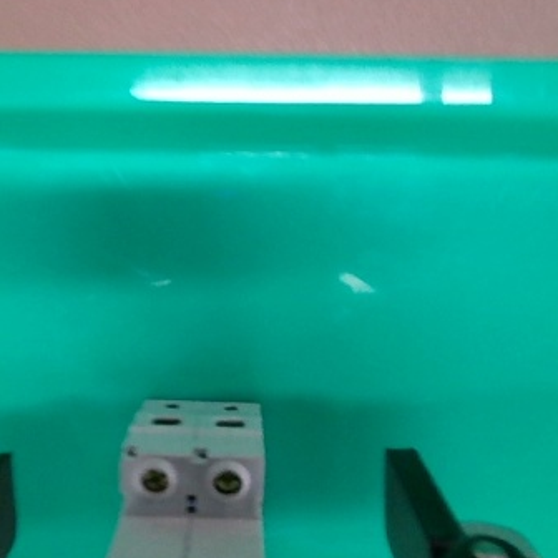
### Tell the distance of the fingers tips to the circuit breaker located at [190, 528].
0.016 m

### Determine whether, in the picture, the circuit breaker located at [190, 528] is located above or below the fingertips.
below

